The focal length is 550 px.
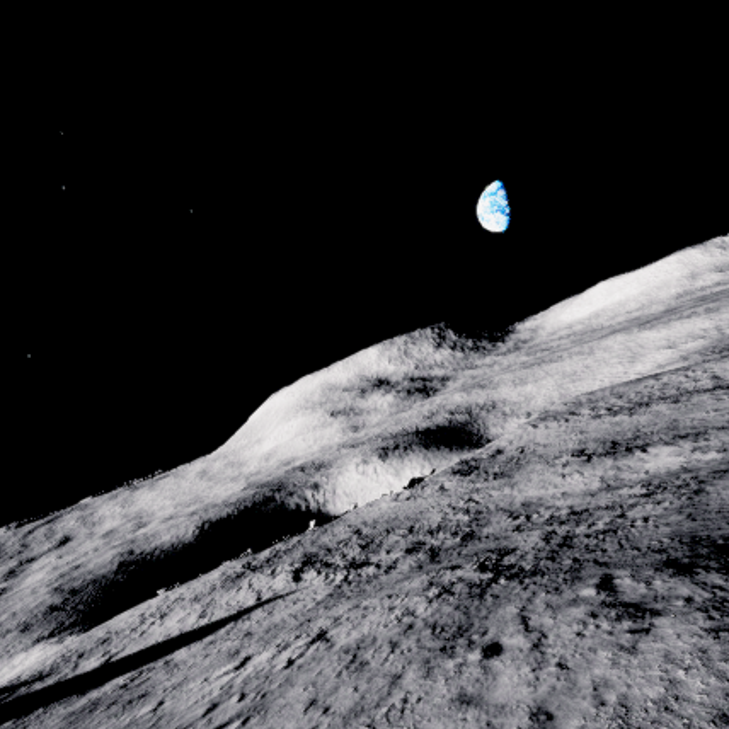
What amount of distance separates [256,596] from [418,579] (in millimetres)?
16845

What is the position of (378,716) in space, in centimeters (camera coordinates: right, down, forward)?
(21, 626, 956)

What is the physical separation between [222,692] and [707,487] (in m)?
17.8

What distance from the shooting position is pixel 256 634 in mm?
23925

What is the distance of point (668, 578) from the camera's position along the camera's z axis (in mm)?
11723

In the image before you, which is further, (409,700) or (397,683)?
(397,683)

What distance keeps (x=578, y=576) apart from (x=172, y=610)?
1375 inches

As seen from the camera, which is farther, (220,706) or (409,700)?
(220,706)

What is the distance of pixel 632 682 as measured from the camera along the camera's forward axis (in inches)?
306

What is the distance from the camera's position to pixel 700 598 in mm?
10042

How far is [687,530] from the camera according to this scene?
597 inches

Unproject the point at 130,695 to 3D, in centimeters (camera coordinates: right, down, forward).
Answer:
(-933, 1322, 2053)

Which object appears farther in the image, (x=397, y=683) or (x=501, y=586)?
(x=501, y=586)

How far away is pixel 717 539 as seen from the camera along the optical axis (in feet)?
44.1

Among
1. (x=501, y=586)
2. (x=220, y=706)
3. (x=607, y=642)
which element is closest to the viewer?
(x=607, y=642)

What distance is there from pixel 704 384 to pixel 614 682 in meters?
53.9

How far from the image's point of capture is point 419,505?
47.5 metres

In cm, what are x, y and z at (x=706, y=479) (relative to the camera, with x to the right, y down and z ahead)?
(1323, 463, 2260)

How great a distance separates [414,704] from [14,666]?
282ft

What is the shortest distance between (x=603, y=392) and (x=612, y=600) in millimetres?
65283

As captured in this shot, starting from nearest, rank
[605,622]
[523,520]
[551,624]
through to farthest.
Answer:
[605,622] < [551,624] < [523,520]

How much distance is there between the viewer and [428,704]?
9313mm

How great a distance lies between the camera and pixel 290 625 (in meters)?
22.6
